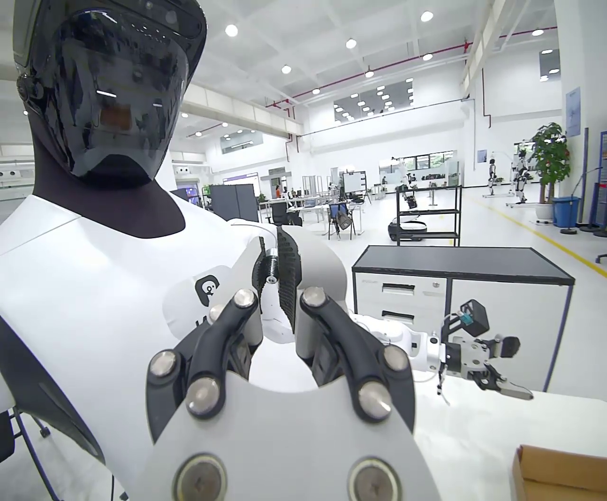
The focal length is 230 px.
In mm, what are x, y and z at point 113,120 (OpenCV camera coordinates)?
(-181, -126, 228)

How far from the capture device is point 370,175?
6449 mm

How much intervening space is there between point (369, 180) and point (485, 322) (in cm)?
650.7

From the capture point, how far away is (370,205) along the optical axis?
19.885ft

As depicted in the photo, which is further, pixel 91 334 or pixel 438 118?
pixel 438 118

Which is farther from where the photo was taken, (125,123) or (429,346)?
(429,346)

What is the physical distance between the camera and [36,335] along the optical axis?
0.168m

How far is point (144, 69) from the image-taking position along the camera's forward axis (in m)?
0.220

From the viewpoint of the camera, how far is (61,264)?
0.640ft

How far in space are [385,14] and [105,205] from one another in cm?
576.5

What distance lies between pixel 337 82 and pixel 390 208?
3.642 metres

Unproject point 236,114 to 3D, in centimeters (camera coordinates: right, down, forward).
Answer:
(-137.6, -326.6, 575.1)

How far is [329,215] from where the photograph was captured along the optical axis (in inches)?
198.13

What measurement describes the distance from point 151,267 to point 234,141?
7.022 metres

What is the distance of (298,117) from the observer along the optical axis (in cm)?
705.0

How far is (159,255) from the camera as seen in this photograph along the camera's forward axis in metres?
0.237

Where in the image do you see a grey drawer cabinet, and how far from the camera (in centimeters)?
(455,285), 80.0 centimeters

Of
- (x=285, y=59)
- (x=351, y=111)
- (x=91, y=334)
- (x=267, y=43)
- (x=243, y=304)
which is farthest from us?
(x=351, y=111)
